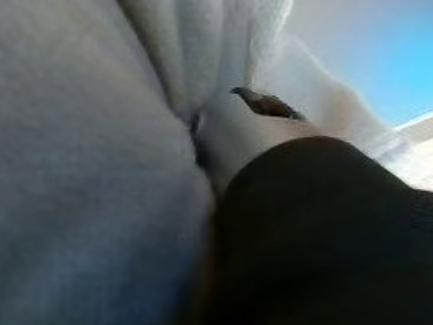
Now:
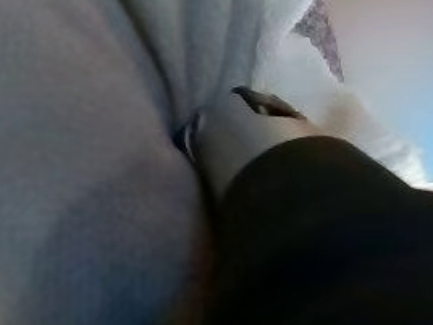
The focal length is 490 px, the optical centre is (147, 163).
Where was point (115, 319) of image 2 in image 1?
moved
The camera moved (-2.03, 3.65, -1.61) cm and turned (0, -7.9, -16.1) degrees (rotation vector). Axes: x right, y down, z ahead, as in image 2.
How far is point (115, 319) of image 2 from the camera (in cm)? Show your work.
In image 1: it moved, so can't triangulate
Depth by eye ≈ 6.6 cm
